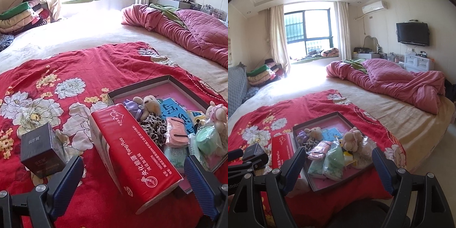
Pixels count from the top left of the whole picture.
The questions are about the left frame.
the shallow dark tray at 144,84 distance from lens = 0.43 m
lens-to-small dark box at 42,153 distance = 0.24 m
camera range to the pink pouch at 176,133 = 0.26 m
